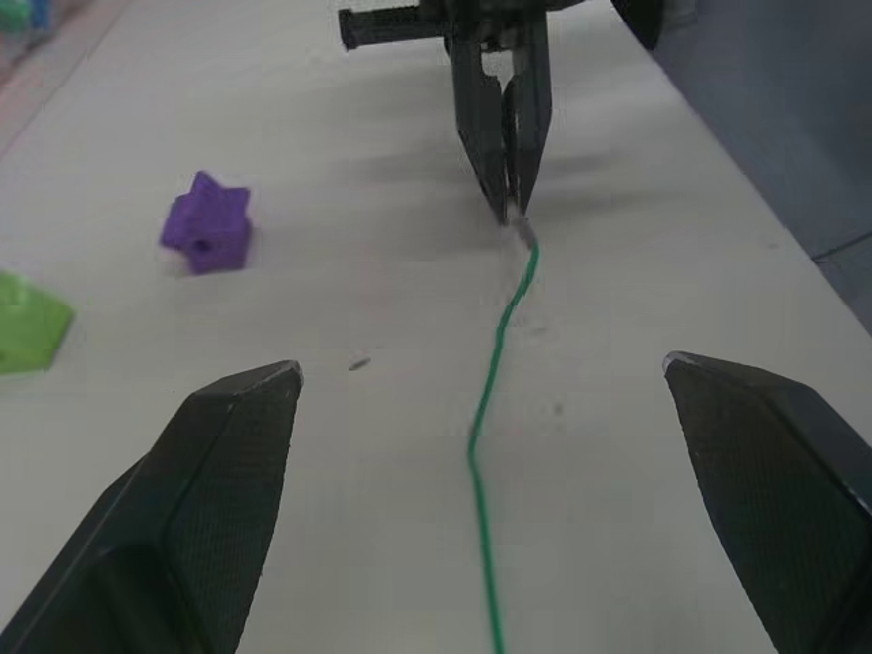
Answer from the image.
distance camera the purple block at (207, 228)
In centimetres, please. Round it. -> around 22 centimetres
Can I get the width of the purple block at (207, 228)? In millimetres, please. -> around 34 millimetres
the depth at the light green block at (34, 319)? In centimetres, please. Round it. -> around 22 centimetres
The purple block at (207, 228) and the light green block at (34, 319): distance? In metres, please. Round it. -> around 0.08 metres
